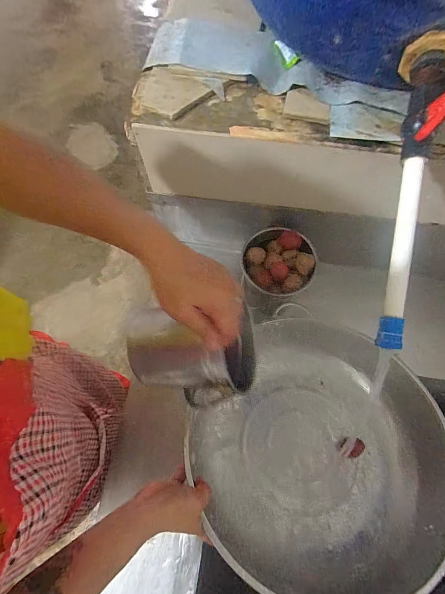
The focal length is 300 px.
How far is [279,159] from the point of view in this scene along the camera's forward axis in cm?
44.9

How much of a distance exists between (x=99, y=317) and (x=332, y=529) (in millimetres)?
1408

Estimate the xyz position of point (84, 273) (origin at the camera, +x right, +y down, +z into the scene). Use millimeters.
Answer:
(-750, -119, 1647)

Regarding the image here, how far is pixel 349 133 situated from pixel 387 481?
1.735 feet

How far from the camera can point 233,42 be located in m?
0.468

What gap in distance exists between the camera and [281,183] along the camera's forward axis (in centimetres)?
49.0

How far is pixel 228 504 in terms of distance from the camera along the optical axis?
1.489ft

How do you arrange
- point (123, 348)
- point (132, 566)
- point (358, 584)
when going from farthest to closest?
point (123, 348) → point (132, 566) → point (358, 584)

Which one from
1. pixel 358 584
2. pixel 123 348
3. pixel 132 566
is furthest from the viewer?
pixel 123 348

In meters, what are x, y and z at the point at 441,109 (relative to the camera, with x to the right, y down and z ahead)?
(0.218, -0.184, 0.304)

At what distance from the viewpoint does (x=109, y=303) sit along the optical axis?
158.1 cm

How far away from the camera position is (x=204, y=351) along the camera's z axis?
33.5cm

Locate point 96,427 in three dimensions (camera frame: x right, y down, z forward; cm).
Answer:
(-21.1, 22.1, 48.7)

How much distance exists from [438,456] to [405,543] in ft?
0.445

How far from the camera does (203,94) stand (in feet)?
1.463

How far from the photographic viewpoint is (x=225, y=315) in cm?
28.6

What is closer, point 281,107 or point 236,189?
point 281,107

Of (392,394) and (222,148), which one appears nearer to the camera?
(222,148)

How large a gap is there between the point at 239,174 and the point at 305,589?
1.981 ft

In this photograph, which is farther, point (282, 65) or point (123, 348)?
point (123, 348)

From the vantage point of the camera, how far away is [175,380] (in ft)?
1.233

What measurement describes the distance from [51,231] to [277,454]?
1690 mm

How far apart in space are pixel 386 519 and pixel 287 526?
15.1 cm
